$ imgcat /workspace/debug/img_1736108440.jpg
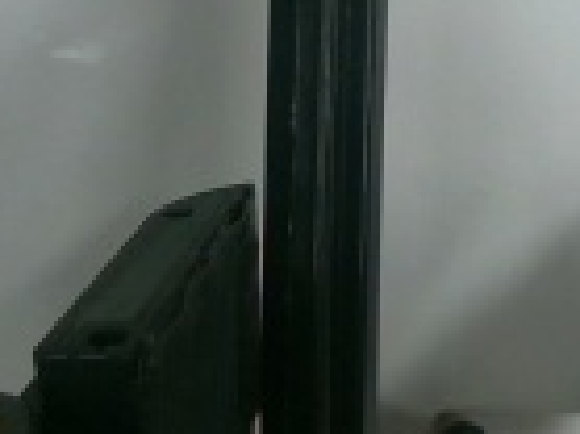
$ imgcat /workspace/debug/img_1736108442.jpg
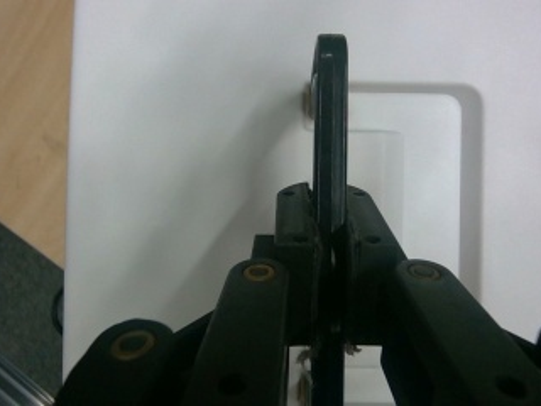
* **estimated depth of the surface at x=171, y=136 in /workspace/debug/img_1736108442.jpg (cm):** 18
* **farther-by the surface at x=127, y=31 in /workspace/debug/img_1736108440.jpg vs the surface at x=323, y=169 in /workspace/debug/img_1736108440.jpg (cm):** 6
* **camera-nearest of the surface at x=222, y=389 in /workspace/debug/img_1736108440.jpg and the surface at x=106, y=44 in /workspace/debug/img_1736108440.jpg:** surface at x=222, y=389 in /workspace/debug/img_1736108440.jpg
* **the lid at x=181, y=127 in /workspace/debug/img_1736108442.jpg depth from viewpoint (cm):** 18
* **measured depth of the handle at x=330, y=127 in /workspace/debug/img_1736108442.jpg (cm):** 9
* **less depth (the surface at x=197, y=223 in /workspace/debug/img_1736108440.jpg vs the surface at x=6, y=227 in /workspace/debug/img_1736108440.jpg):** surface at x=197, y=223 in /workspace/debug/img_1736108440.jpg
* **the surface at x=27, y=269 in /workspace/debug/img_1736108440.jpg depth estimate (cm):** 13
